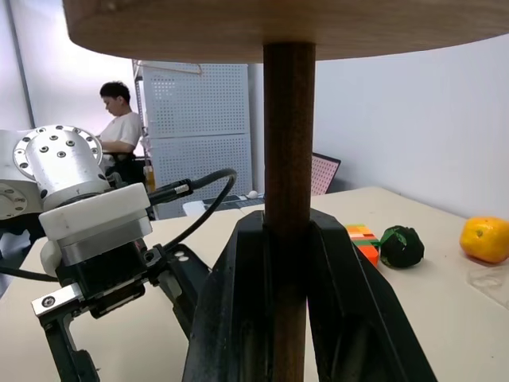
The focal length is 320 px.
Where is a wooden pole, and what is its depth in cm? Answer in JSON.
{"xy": [289, 63], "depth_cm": 7.2}
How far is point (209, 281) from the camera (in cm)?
6.8
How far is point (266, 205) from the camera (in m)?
0.082
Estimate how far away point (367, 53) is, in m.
0.090
